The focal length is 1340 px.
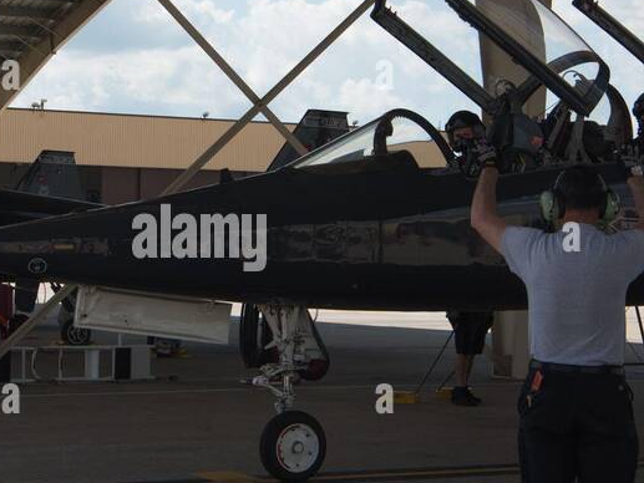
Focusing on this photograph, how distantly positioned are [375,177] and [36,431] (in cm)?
381

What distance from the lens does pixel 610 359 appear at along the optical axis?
4.52 m

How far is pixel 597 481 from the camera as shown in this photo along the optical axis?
4.46 meters

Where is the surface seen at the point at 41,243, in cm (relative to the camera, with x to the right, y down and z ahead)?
(-156, 1, 734)

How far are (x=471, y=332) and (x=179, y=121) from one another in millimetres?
43797

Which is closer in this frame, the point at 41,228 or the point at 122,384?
the point at 41,228

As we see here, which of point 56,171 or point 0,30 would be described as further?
point 0,30

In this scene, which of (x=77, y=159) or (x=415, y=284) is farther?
(x=77, y=159)

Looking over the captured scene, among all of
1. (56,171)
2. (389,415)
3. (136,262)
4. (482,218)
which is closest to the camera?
(482,218)

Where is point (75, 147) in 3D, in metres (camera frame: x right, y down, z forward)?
(-9.87, -3.77, 53.18)

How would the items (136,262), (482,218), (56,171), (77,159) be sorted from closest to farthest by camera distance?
(482,218)
(136,262)
(56,171)
(77,159)

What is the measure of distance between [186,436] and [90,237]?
3.12 metres

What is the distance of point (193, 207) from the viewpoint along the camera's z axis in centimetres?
751

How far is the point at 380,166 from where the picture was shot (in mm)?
7980

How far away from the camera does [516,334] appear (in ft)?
53.3

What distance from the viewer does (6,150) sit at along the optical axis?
51.8 m

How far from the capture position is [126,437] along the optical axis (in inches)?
390

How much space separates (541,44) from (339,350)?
12.4 meters

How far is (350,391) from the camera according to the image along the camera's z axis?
13978 mm

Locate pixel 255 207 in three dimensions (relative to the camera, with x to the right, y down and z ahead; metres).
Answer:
(-0.37, -0.19, 7.54)

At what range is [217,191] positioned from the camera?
7675mm

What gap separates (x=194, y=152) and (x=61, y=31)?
1022 inches

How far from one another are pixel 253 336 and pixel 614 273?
5603mm
